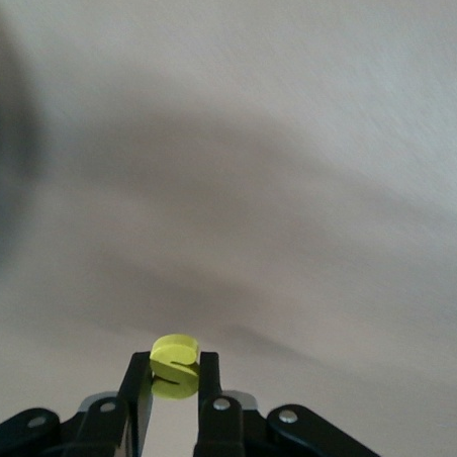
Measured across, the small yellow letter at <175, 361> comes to 1.8 cm.
